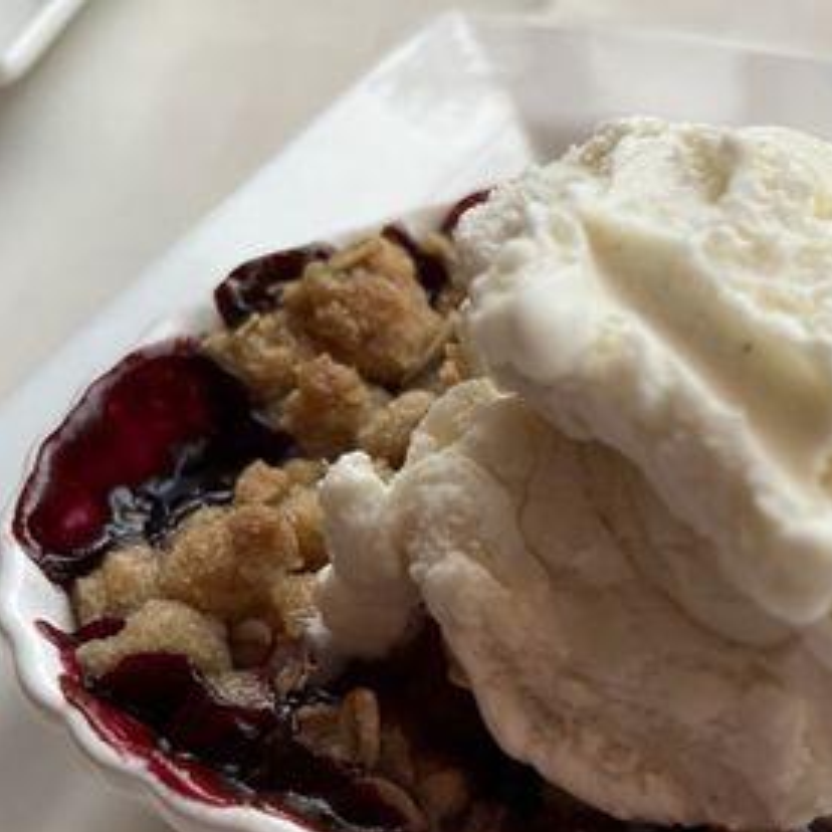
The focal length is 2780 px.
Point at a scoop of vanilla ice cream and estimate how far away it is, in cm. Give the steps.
Location: (700, 483)
Opposite edges: (652, 821), (743, 134)
Size in the image = √((743 - 652)² + (821 - 134)²) = 693 px
True size ≈ 6.9 cm
Distance = focal length × true size / size in the image = 2780 × 6.9 / 693 = 27.7 cm
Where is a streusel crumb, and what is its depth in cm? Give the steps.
Location: (369, 312)
Opposite edges: (308, 266), (432, 354)
Size in the image = √((432 - 308)² + (354 - 266)²) = 152 px
True size ≈ 1.9 cm
Distance = focal length × true size / size in the image = 2780 × 1.9 / 152 = 34.8 cm
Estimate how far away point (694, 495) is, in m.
0.26
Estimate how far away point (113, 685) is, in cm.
30.3
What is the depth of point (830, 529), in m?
0.26
